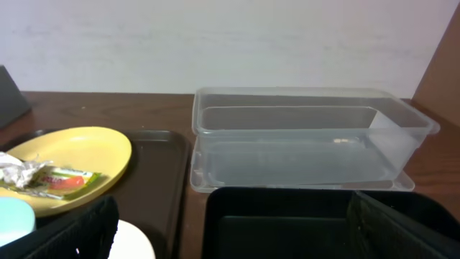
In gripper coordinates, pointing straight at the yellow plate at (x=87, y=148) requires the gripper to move down.
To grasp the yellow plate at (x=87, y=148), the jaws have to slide left.
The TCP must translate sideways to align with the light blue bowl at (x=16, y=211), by 20.8 centimetres to the left.
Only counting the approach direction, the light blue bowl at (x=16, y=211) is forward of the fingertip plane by 10.0 centimetres.
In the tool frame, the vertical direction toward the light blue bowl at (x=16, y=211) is down.
